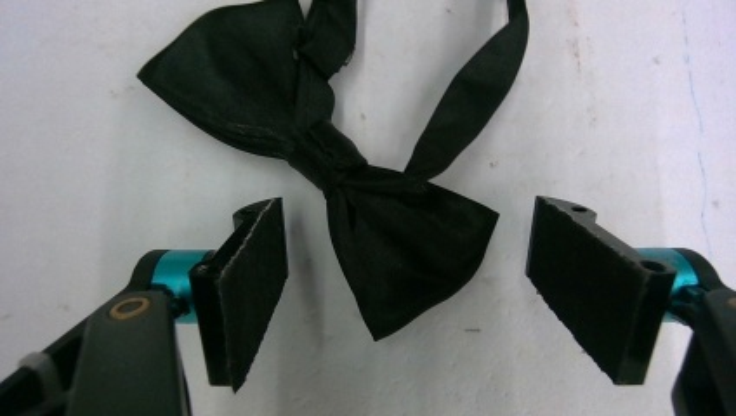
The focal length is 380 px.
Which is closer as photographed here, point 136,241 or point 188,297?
point 188,297

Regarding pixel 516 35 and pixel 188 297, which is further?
pixel 516 35

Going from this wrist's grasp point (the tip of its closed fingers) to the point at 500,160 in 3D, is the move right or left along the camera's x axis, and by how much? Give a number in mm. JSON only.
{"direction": "right", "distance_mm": 31}

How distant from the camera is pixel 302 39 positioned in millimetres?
100

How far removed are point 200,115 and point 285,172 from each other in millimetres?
27

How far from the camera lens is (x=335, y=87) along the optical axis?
0.367ft

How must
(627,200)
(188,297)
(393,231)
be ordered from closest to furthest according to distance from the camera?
(188,297)
(393,231)
(627,200)

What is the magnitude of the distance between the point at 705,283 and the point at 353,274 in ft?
0.228

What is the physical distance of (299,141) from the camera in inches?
3.76

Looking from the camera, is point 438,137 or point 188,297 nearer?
point 188,297

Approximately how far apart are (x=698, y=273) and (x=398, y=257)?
5.8 cm

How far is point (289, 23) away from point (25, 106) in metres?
0.078

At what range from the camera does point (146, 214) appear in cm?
10.5

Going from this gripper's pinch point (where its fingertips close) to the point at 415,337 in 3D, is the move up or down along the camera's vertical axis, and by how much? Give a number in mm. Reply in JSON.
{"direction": "down", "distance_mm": 29}

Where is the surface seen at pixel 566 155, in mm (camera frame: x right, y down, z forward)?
(61, -16, 116)

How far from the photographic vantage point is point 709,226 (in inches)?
4.60

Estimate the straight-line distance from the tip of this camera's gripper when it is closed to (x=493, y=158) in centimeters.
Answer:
3.7

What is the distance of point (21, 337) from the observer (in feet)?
0.327

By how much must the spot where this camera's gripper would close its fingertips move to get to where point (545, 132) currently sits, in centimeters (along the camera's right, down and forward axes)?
(4.6, -3.2, 0.3)

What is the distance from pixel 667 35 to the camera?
0.122m

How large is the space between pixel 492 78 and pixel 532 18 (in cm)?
3.7

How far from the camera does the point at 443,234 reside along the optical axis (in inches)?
3.77

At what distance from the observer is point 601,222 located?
0.114m

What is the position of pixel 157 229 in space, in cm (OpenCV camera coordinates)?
(-5.9, 0.6, 10.5)

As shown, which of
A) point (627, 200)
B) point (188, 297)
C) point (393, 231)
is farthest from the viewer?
point (627, 200)

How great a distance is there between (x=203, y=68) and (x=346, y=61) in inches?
1.51

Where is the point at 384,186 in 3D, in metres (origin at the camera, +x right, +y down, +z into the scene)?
(0.004, -0.005, 0.095)
